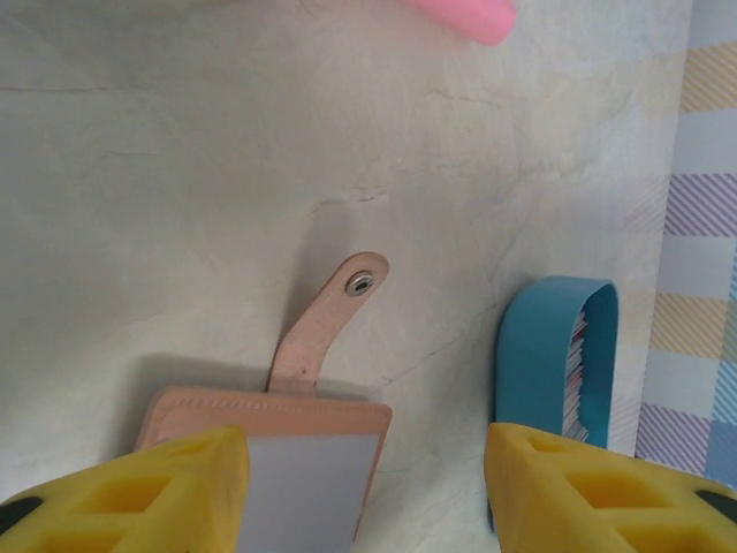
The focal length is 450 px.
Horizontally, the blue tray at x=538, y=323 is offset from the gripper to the right.
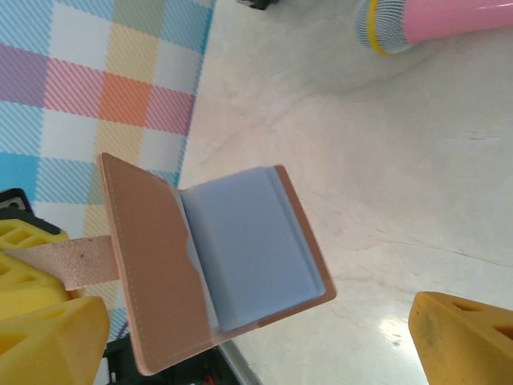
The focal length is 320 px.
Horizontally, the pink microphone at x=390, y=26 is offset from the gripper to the right.
